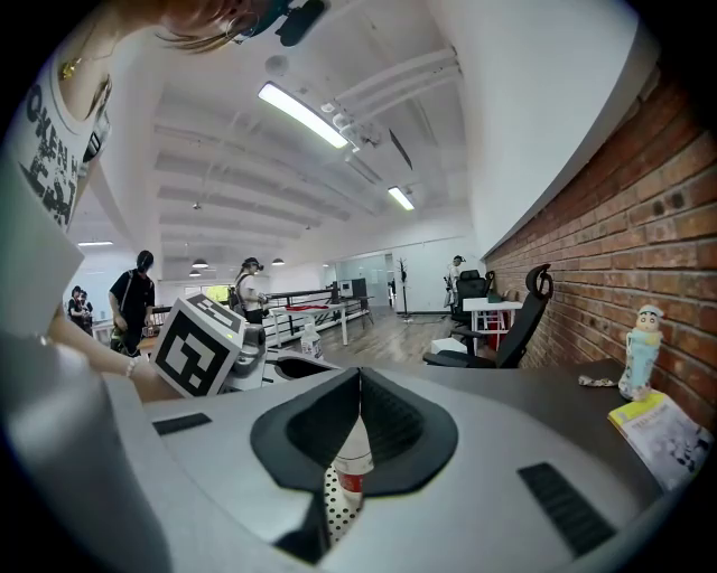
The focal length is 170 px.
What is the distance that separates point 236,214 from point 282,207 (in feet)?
4.54

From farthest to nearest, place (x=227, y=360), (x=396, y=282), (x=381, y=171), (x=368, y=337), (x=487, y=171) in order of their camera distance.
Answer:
(x=396, y=282)
(x=368, y=337)
(x=381, y=171)
(x=487, y=171)
(x=227, y=360)

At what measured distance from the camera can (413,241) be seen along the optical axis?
190.56 inches

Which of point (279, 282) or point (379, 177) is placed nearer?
point (379, 177)

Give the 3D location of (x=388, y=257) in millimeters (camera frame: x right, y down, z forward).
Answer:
(878, -888, 5380)

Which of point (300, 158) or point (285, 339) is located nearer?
point (300, 158)

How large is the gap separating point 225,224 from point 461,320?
21.055 feet

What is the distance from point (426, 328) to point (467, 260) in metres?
2.23

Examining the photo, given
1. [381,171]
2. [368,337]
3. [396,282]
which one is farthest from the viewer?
[396,282]

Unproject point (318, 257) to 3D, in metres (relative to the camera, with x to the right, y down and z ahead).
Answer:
(-1.595, -1.034, 6.206)

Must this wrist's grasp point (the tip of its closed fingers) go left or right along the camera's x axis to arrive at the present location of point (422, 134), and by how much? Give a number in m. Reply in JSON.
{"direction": "right", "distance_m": 0.932}

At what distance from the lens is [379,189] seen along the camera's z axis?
3.98 meters

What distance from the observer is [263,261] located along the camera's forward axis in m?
5.47

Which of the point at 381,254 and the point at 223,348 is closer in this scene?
the point at 223,348

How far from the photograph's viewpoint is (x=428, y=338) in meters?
2.86

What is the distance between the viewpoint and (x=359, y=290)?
15.215 feet

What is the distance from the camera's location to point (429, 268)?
15.223 ft

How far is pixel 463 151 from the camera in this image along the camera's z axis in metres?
2.15

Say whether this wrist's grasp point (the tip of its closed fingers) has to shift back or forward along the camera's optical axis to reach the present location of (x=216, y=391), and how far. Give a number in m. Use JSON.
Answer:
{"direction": "back", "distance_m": 0.019}

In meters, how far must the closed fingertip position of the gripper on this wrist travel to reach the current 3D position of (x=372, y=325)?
4.35

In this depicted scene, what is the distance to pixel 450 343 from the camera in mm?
1903

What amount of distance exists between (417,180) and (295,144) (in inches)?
98.67

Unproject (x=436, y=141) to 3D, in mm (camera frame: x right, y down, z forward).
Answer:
(1178, -2256, 2039)

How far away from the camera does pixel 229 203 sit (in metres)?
3.45

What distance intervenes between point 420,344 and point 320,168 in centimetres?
382.2

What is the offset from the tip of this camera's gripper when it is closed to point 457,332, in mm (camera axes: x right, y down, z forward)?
(790, 334, 1129)

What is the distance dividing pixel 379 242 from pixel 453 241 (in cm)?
228.8
